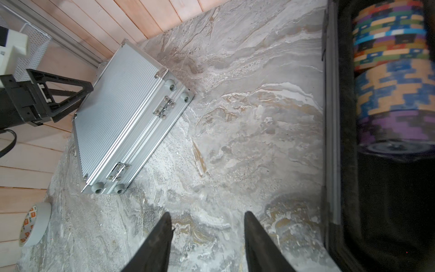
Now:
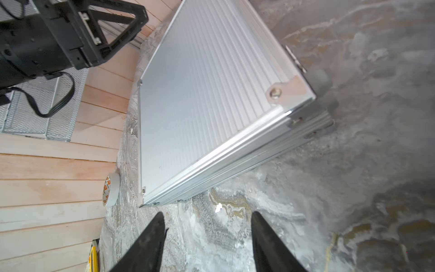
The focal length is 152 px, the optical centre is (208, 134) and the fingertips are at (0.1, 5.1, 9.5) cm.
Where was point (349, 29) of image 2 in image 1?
[256, 101]
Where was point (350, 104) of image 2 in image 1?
[256, 147]
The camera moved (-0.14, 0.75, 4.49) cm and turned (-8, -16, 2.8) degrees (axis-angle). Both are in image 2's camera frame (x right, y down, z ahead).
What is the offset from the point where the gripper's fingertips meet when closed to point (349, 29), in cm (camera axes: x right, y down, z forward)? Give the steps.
Match in image 1: (256, 101)
Lens distortion: small
Without the rotation = (256, 101) rotated by (8, 16, -2.8) degrees = (310, 67)
Parallax in x = 310 - 349 = -39 px
Pixels from centre = 310 - 208 = 102 px
Depth = (focal length * move right - pixels from centre * move ahead) / parallax = (152 * (-0.14) - 102 * 4.49) / (-39) = (-21.28 - 457.98) / (-39) = -479.26 / (-39) = 12.3 cm
Right of the camera ≈ 11.4 cm
Down from the camera ≈ -7.9 cm
Offset = (right, down, depth) - fingertips = (11.4, -7.9, 12.3) - (0.1, 5.1, 9.5) = (11.3, -13.0, 2.8) cm
Between the fingers? no
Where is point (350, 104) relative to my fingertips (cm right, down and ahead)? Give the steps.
Match in image 1: (256, 147)
Lens distortion: small
Without the rotation = (256, 147) rotated by (8, 16, -2.8) degrees = (309, 122)
Parallax in x = 309 - 350 = -41 px
Pixels from centre = 309 - 208 = 101 px
Depth = (focal length * move right - pixels from centre * move ahead) / parallax = (152 * (-0.14) - 101 * 4.49) / (-41) = (-21.28 - 453.49) / (-41) = -474.77 / (-41) = 11.6 cm
Right of the camera ≈ 10.9 cm
Down from the camera ≈ -2.1 cm
Offset = (right, down, depth) - fingertips = (10.9, -2.1, 11.6) - (0.1, 5.1, 9.5) = (10.8, -7.2, 2.1) cm
Between the fingers? no
